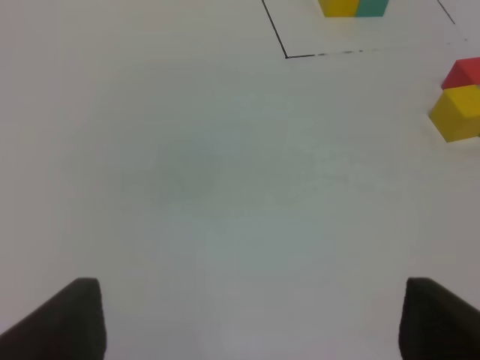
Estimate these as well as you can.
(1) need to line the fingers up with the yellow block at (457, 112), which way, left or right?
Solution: right
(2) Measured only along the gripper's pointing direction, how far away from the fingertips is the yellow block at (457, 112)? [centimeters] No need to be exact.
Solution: 32
